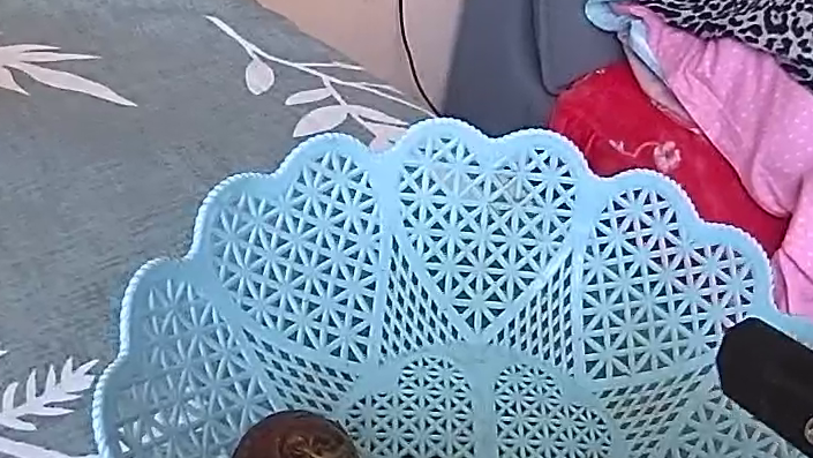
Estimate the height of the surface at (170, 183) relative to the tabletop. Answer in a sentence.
It's 0.0 in up.
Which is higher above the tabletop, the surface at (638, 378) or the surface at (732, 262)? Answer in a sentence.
The surface at (732, 262) is higher.
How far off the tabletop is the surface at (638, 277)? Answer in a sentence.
It's 1.4 in up.
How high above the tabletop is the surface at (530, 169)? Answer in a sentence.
Its height is 2.1 in.
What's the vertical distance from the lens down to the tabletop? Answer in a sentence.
The camera is at 7.4 in.
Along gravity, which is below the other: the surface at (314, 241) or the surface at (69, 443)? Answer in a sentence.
The surface at (69, 443) is lower.
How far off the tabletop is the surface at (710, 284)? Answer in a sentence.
It's 1.9 in up.
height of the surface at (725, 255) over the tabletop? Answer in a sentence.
Its height is 2.3 in.
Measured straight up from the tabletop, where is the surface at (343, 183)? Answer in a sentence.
Its height is 1.8 in.
